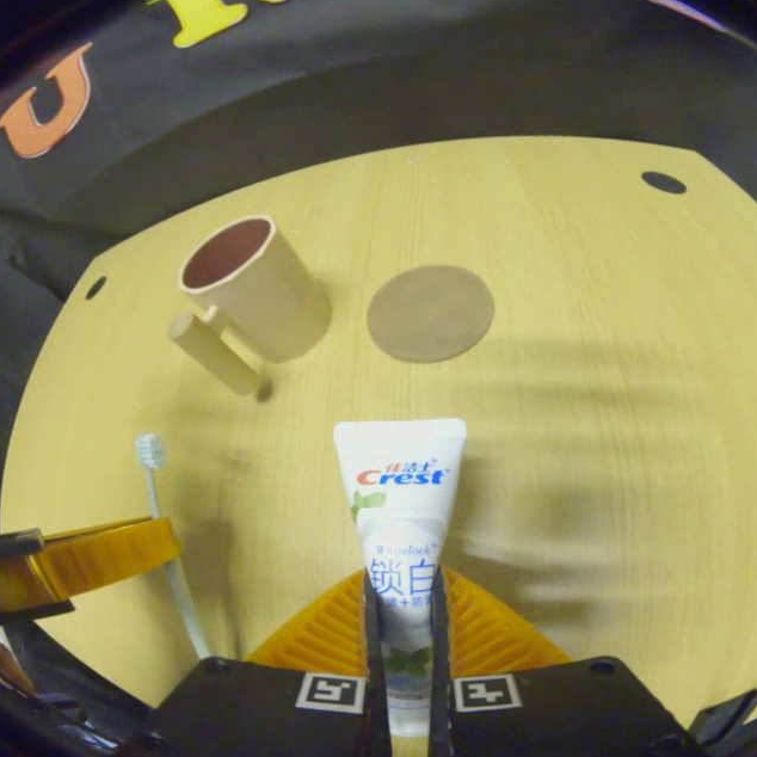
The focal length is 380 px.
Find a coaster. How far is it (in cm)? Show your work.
Location: (434, 305)
Edge pixels: (368, 314), (492, 314)
Span in pixels = 492 - 368 = 124 px
Actual span: about 9.1 cm
Distance from the camera = focal length * actual span / span in pixels = 380 * 9.1 / 124 = 27.9 cm
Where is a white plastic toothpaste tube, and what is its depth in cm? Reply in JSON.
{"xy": [401, 454], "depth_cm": 13.3}
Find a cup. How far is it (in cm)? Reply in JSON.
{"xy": [247, 281], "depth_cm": 19.5}
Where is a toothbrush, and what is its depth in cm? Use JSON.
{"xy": [147, 445], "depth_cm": 16.2}
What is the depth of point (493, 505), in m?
0.20
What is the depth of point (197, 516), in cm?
24.1
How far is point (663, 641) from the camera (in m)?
0.14
